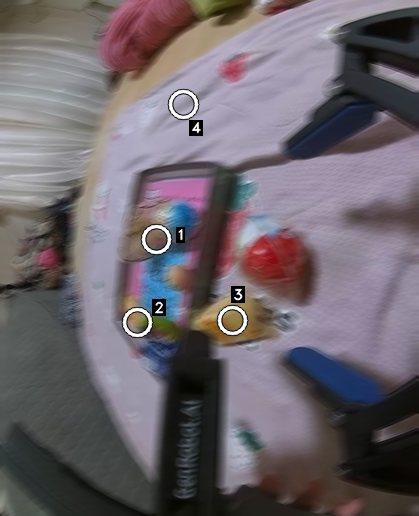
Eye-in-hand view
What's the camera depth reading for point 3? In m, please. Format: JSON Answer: {"result_m": 0.19}
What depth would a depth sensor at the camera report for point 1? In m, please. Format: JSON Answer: {"result_m": 0.30}
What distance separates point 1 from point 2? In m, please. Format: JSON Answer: {"result_m": 0.16}
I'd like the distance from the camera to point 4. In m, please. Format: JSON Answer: {"result_m": 0.34}
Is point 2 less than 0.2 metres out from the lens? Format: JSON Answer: {"result": false}
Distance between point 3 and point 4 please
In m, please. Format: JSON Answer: {"result_m": 0.37}
